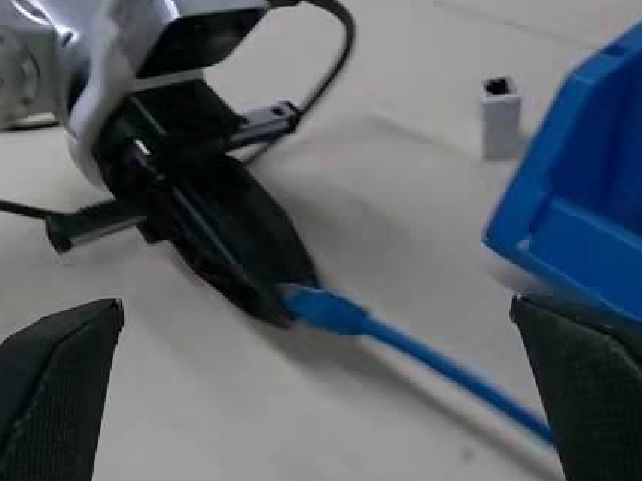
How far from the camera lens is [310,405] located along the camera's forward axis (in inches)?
8.59

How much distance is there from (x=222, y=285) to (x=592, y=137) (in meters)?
0.131

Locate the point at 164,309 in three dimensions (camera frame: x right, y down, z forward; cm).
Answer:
(-7.2, 3.2, 26.4)

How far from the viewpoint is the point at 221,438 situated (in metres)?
0.216

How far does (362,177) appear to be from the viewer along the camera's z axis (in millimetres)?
299

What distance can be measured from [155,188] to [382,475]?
0.426 feet

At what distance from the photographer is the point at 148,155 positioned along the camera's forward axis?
210 mm

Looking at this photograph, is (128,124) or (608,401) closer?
(608,401)

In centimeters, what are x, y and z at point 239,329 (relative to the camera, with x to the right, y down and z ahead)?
(-3.5, 3.8, 24.6)

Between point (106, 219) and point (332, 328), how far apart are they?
96mm

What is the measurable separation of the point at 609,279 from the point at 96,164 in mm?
189

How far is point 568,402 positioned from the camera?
0.291 feet

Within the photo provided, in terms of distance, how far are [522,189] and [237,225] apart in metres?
0.096

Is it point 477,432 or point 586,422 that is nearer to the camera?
point 586,422

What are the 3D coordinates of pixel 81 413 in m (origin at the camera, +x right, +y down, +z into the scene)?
(-0.033, 0.024, 0.076)

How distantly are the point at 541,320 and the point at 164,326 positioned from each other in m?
0.194

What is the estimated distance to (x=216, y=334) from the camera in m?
0.248

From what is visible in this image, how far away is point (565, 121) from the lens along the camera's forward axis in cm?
18.3

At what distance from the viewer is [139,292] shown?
274 mm

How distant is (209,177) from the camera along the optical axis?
0.222m

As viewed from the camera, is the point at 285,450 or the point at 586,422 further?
the point at 285,450
